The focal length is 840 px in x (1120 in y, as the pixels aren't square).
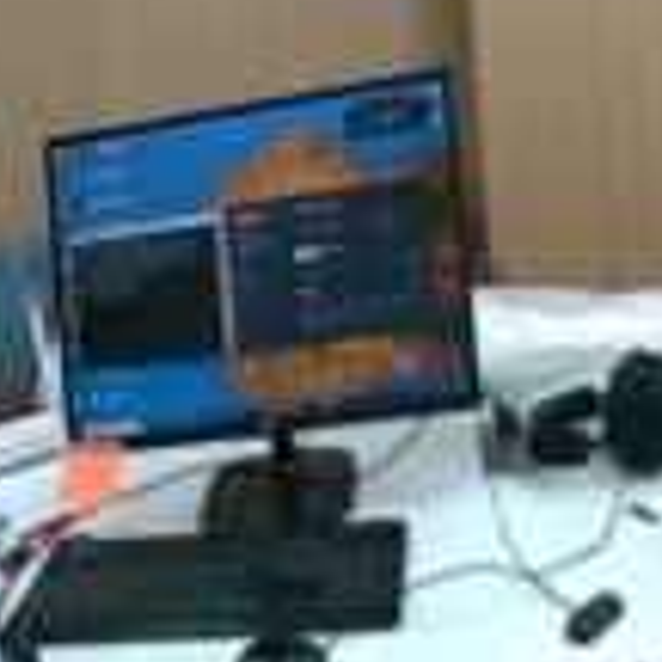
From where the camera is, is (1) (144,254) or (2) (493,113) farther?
(2) (493,113)

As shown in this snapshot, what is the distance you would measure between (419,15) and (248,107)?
177.1cm

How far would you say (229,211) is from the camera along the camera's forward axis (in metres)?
1.073

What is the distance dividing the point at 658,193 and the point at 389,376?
184.1 cm

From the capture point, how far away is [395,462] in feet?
3.841

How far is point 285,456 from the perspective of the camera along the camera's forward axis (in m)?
1.176

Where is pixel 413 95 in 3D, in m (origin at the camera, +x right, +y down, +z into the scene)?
(0.103, -0.223, 1.038)

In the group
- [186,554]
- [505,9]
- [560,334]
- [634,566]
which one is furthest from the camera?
[505,9]

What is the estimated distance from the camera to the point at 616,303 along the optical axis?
47.05 inches

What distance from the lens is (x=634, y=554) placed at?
3.016ft

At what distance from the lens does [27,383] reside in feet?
8.445

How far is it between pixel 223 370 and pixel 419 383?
24.9 centimetres

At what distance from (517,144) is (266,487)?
1.655 meters

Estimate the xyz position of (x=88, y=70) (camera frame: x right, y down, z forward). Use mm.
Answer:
(-790, -639, 2664)

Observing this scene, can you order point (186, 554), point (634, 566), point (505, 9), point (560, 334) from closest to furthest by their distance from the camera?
point (634, 566) < point (186, 554) < point (560, 334) < point (505, 9)

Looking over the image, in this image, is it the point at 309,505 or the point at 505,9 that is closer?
the point at 309,505

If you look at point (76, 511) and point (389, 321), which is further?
point (76, 511)

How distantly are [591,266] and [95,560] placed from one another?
195.9cm

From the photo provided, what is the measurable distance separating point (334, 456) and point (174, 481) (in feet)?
0.750

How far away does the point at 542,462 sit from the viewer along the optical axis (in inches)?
43.08

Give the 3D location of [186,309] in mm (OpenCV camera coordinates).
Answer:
(-187, -22, 1089)

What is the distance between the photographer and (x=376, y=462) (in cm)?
117.4

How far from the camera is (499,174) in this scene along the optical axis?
2.548 metres
